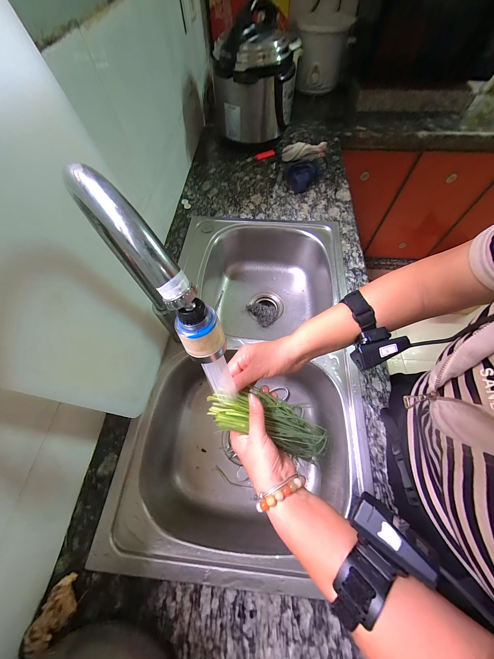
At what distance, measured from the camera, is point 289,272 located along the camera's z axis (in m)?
0.729

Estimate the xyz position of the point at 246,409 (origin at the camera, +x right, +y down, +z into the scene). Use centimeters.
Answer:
(-0.1, 11.3, 31.6)

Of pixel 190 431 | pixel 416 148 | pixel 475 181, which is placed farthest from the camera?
pixel 475 181

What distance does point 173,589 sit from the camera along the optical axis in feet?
1.021

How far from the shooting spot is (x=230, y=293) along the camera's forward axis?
2.301 feet

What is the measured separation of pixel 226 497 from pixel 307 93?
4.702ft

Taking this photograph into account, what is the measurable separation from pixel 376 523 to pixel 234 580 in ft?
0.776

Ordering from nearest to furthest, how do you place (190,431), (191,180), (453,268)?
(453,268) → (190,431) → (191,180)

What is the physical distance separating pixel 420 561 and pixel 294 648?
0.243 meters

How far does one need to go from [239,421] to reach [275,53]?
915 mm

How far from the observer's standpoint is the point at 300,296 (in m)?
0.698

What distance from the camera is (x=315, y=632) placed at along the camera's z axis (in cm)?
28.9

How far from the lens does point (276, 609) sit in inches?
11.81

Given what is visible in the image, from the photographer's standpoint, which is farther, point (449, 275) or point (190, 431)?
point (190, 431)

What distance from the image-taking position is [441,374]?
198 millimetres

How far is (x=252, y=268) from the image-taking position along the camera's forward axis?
73.9cm

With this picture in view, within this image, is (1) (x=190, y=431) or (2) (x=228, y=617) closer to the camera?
(2) (x=228, y=617)

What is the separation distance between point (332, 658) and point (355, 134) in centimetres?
130.1

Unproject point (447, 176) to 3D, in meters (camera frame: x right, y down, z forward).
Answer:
(0.902, -0.690, 1.007)

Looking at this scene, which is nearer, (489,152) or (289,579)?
(289,579)

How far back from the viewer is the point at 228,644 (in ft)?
0.940

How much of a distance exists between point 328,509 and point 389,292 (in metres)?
0.276

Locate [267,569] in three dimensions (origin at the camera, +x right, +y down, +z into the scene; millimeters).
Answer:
(30, 341, 316)
